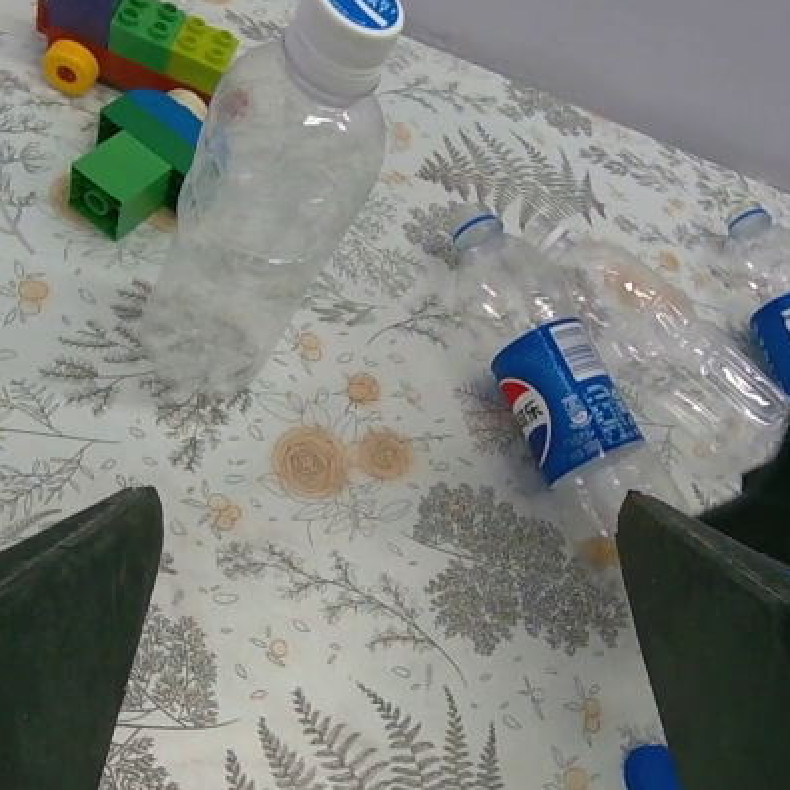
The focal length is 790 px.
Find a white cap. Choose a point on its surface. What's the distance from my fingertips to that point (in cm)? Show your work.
Where the fingertips would meet: at (390, 511), depth ≈ 14.9 cm
White cap: at (348, 20), depth ≈ 22.1 cm
Forward = object depth - fingertip depth = 22.1 - 14.9 = 7.2 cm
Right of the fingertips ≈ -1.3 cm
Down from the fingertips ≈ -13.0 cm
Straight-line distance = √(forward² + right² + down²) = √(7.2² + (-1.3)² + (-13.0)²) = 14.9 cm
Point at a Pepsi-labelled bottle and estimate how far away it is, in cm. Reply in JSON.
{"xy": [769, 260], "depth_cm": 58.5}
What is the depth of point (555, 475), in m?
0.413
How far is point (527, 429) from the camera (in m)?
0.423
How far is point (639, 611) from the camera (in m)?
0.138
